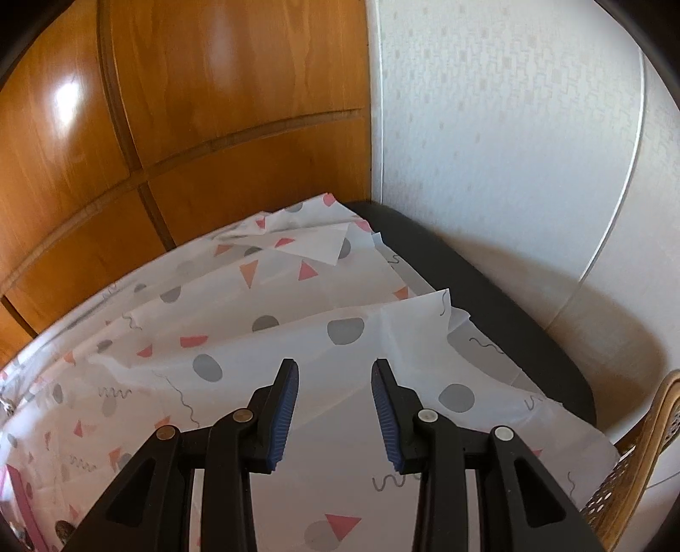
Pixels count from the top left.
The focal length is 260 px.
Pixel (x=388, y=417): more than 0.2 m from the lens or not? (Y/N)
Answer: N.
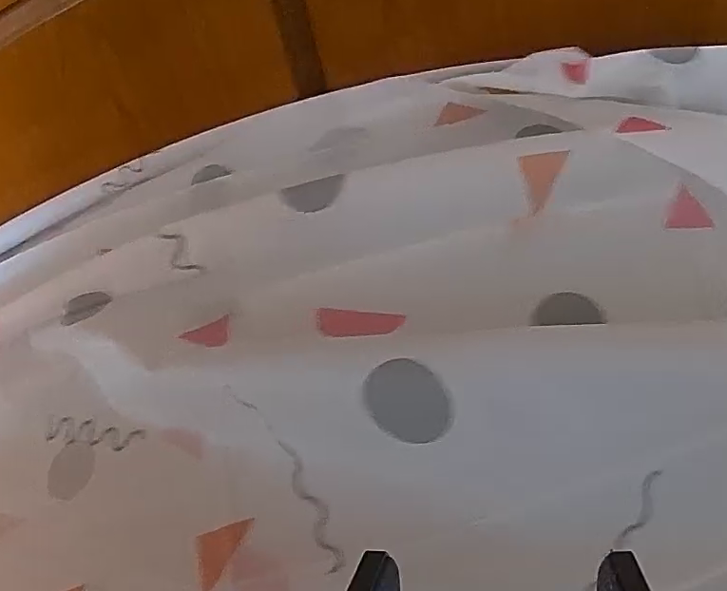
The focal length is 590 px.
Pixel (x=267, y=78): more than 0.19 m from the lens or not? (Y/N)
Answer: Y.
